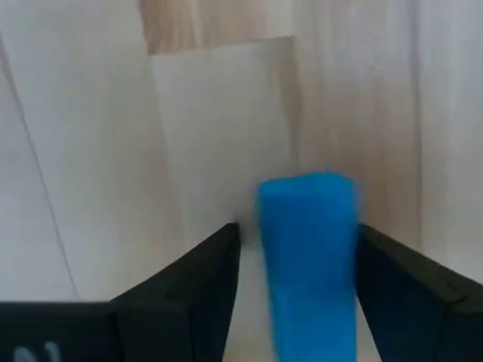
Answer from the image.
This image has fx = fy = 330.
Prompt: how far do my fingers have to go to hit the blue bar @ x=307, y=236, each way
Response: 0.0 inches right, 0.4 inches up, 0.6 inches back

